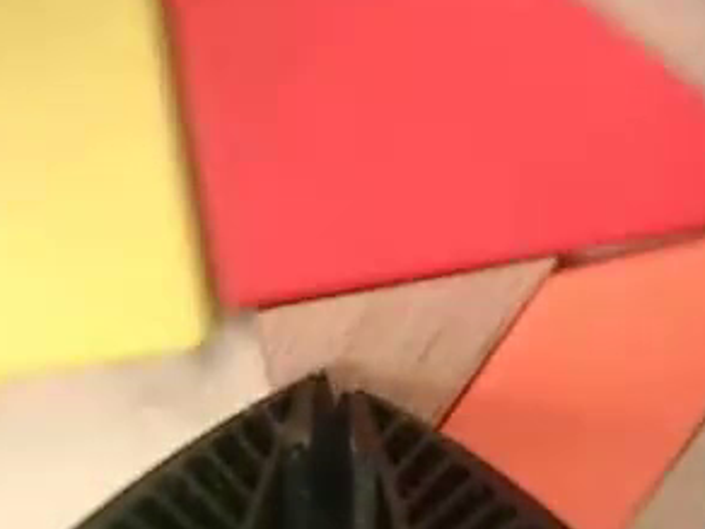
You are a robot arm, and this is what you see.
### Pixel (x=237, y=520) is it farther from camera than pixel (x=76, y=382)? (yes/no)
no

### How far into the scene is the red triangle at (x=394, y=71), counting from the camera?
4.5 inches

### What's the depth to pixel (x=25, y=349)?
4.7 inches

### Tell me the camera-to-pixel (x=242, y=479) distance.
4.3 inches

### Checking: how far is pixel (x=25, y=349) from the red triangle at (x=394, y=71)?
1.9 inches

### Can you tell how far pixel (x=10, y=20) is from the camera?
4.4 inches

